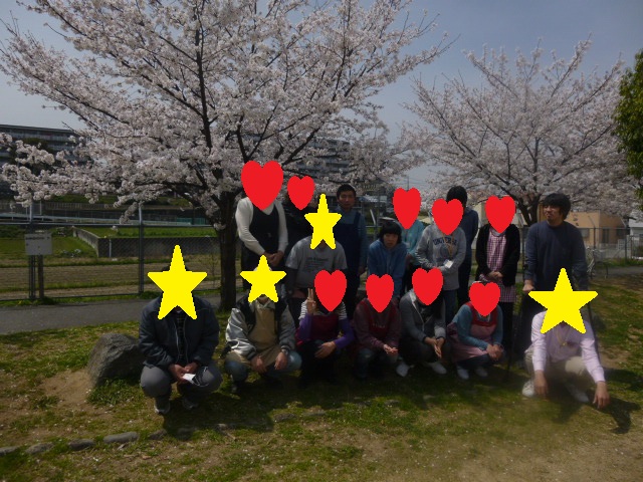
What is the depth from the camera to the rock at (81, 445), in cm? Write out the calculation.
Edge pixels: (68, 446), (95, 443)
Real size across the line of sight ~ 15.6 cm
Size in pixels = sqrt((95 - 68)**2 + (446 - 443)**2) = 27 px
Focal length ~ 460 px
Distance = focal length * real size / size in pixels = 460 * 15.6 / 27 = 265.8 cm
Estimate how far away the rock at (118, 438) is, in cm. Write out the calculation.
Edge pixels: (102, 441), (138, 435)
Real size across the line of sight ~ 21.6 cm
Size in pixels = sqrt((138 - 102)**2 + (441 - 435)**2) = 36 px
Distance = focal length * real size / size in pixels = 460 * 21.6 / 36 = 276.0 cm
